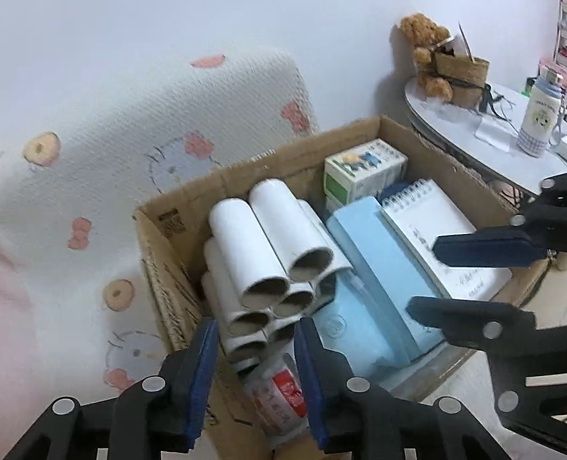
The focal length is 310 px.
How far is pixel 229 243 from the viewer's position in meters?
0.251

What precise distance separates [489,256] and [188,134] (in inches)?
15.50

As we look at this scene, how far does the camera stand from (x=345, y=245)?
28.2 centimetres

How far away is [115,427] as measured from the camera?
55 millimetres

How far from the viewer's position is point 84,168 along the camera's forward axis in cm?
34.4

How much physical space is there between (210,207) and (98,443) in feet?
0.811

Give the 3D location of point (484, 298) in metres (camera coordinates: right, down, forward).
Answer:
(0.180, 0.057, 0.226)

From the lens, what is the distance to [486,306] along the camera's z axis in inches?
3.75

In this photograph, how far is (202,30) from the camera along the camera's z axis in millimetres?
431

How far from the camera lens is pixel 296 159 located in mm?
312

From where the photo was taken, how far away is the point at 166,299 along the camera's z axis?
0.628 ft

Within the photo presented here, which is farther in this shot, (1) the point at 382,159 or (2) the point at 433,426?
(1) the point at 382,159

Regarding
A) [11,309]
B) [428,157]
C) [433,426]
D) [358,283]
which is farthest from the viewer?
[11,309]

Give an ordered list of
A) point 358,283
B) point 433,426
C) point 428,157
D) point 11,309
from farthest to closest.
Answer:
point 11,309 → point 428,157 → point 358,283 → point 433,426

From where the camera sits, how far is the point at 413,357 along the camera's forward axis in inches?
8.87

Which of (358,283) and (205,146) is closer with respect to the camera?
(358,283)

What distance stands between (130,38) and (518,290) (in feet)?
1.917

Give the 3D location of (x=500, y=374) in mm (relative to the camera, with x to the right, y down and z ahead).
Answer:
(72, 45, 74)

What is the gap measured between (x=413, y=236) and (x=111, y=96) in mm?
401

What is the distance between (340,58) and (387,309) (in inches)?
23.04

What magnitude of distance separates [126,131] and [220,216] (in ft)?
0.677

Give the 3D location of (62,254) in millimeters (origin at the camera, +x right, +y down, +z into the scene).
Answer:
(-340, 34, 388)

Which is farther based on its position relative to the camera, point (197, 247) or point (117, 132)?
point (117, 132)
